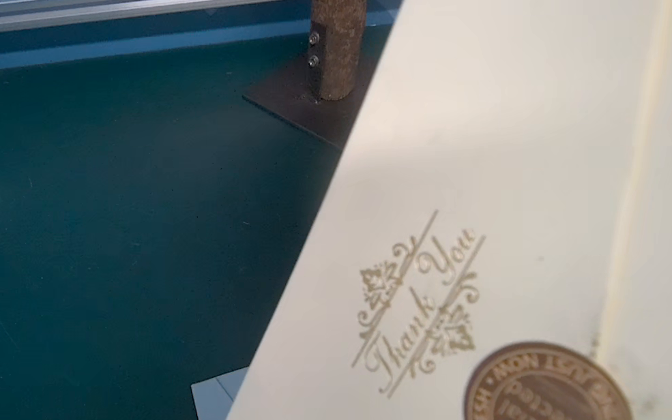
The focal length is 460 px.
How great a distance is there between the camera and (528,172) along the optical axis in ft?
0.258

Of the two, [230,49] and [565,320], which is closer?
[565,320]

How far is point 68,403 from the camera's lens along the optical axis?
0.914 ft

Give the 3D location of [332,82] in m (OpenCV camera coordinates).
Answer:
(-0.008, -0.117, 0.476)

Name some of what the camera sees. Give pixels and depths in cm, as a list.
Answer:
- seal (548,419): 7.7 cm

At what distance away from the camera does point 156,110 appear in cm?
47.2

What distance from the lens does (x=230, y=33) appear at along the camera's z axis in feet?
1.814

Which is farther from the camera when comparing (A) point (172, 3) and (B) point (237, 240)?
(A) point (172, 3)

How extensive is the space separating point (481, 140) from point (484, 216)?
0.011 m

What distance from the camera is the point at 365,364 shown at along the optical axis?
0.284ft

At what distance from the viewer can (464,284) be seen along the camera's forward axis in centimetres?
8.0

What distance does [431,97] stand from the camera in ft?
0.269

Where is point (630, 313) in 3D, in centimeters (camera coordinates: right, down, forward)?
(4.2, 1.5, 7.6)

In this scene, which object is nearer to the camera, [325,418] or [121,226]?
[325,418]

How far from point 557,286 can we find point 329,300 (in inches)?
1.49

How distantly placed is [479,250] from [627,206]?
21 mm

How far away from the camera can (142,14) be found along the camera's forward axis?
510mm

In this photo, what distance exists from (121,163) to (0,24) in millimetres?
212
